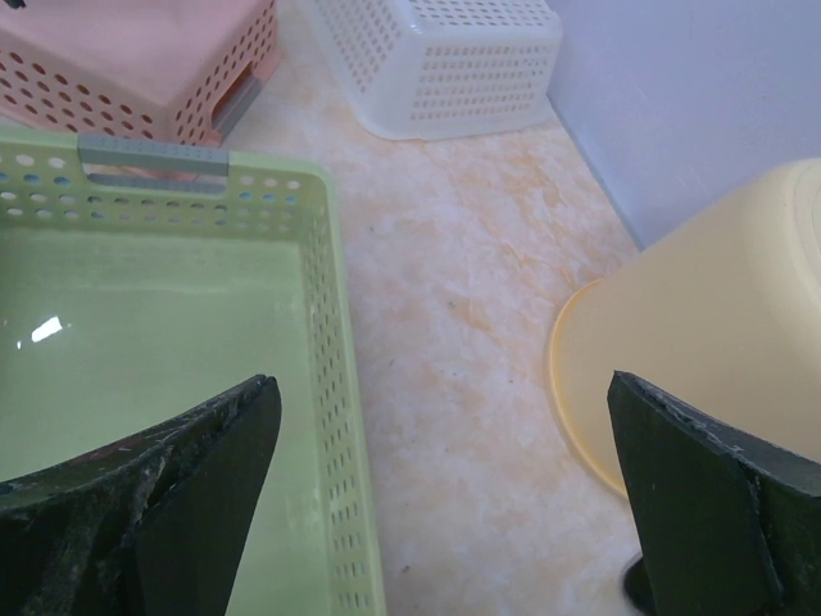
For someone behind the camera facing the same way, is the pink basket at pixel (150, 69) on their right-hand side? Answer: No.
Compared with panning left, does panning the camera right carry less or more chance of the pink basket at pixel (150, 69) blocking the middle of the view? Answer: Less.
